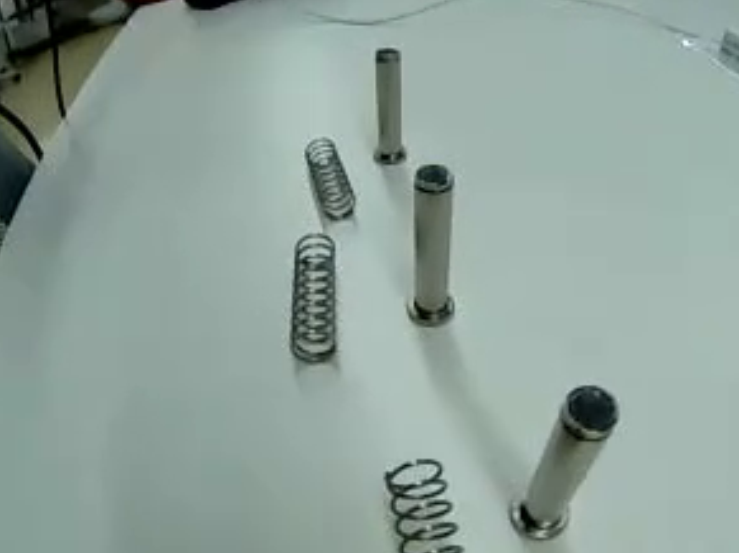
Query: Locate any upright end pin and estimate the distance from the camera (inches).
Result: (562, 468), 4 inches
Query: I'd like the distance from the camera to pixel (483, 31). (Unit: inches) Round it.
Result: about 17 inches
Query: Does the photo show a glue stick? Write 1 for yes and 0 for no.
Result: 0
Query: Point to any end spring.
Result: (427, 544)
